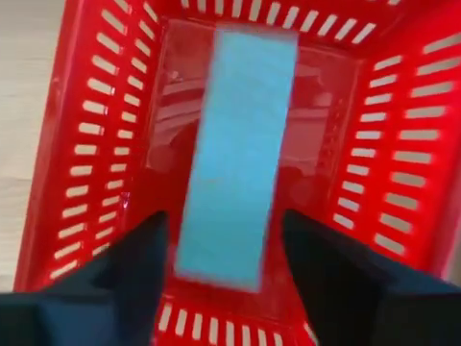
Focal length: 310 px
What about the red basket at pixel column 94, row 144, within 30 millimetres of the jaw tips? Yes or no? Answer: no
